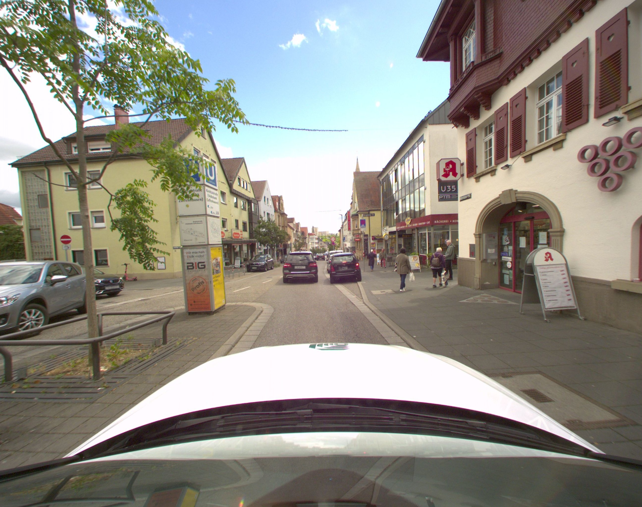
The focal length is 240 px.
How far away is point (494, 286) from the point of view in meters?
7.98

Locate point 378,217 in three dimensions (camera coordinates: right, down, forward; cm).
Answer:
(785, -499, 3548)

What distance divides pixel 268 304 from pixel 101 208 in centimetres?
1834

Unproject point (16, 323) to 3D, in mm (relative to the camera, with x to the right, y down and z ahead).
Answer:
(-6000, 1376, 4671)

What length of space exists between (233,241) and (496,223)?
76.4 feet

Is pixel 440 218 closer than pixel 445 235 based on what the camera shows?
Yes

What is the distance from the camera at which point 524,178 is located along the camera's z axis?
19.8ft

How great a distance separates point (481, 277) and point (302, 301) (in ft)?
19.6

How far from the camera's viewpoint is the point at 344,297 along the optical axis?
852 centimetres

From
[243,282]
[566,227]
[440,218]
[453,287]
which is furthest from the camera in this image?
[440,218]

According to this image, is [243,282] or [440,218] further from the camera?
[440,218]

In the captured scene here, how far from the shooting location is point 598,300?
4425 millimetres

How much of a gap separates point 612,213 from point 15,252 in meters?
43.1

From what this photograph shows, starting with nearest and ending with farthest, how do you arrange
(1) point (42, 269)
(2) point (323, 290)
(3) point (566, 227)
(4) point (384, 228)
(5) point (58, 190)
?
(3) point (566, 227), (1) point (42, 269), (2) point (323, 290), (5) point (58, 190), (4) point (384, 228)

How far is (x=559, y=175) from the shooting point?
5131mm

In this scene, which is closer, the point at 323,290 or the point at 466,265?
the point at 466,265

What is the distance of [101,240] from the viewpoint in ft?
57.7

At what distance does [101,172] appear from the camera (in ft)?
10.2

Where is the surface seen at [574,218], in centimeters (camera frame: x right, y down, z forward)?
(504, -67, 485)

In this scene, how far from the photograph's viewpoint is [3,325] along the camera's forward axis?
4515 mm

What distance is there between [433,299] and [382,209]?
26.8 metres

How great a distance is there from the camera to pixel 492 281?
313 inches

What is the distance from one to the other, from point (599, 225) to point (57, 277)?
11.7 m
